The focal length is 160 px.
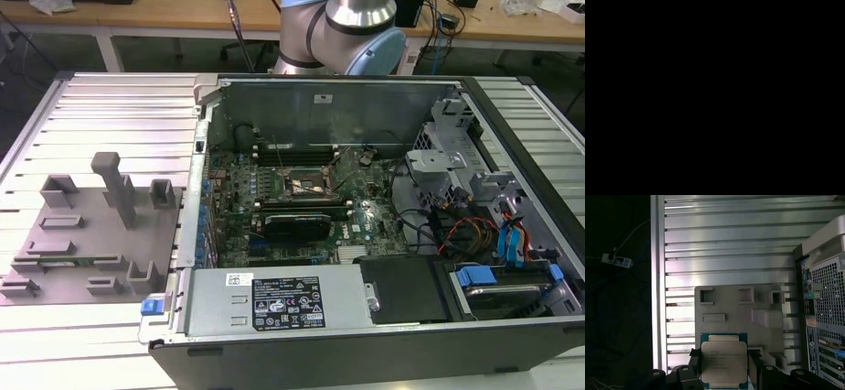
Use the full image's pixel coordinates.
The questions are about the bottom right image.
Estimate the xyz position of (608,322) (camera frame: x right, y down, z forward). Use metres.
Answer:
(-0.822, 0.218, 1.225)

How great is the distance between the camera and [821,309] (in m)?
0.33

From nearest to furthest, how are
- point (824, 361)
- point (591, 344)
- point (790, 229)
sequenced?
1. point (824, 361)
2. point (790, 229)
3. point (591, 344)

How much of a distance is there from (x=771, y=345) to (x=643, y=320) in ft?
3.55

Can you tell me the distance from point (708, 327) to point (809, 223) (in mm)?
379

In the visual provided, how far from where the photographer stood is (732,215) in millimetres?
425

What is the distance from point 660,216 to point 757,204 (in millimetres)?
262

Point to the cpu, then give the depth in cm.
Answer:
[724,361], 14.3 cm

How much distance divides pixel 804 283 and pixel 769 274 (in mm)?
85

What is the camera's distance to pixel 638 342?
47.92 inches

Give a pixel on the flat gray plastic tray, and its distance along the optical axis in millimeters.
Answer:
(739, 312), 400 millimeters

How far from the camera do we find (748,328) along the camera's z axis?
397 millimetres

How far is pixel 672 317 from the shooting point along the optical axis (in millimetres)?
409

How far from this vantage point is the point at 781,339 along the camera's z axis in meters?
0.40

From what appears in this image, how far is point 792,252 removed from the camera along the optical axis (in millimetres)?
403

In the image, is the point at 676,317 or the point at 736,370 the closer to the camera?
the point at 736,370

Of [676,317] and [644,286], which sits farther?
[644,286]

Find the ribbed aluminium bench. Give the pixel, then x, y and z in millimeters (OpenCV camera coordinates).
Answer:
[727,235], at (33, -154, 421)

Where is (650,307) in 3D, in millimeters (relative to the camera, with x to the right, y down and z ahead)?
(-495, 102, 1233)

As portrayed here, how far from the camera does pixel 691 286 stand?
1.356 feet
